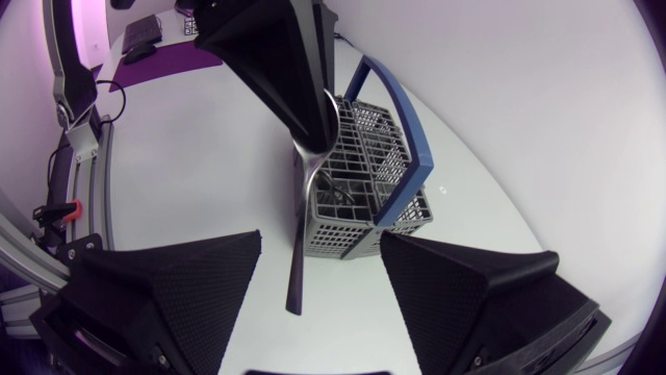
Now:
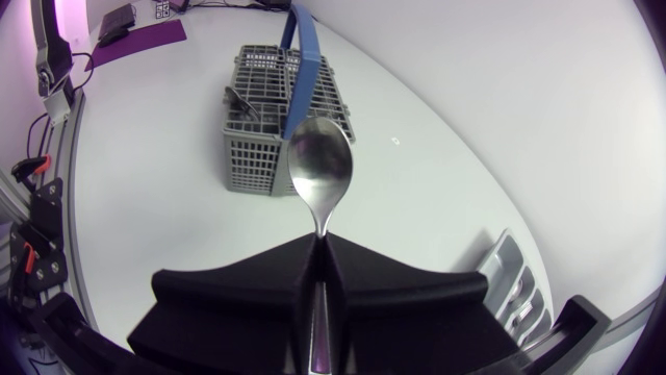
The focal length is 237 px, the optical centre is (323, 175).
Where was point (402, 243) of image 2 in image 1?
hidden
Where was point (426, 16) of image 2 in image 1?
[468, 53]
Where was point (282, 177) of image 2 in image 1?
[361, 248]
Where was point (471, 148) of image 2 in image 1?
[504, 188]
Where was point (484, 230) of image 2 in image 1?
hidden
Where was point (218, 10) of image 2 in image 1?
hidden
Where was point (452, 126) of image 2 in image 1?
[487, 166]
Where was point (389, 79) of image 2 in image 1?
[430, 117]
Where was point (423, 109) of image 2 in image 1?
[462, 150]
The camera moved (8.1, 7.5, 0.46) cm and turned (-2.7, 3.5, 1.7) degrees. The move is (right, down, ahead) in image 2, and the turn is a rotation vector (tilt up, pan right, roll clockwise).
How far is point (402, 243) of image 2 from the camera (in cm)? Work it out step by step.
Same point in image 1: hidden, so can't triangulate
Depth ≈ 34.4 cm
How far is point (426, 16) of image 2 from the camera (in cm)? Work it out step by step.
Same point in image 1: (468, 53)
Lens distortion: too large to triangulate
Depth ≈ 54.4 cm
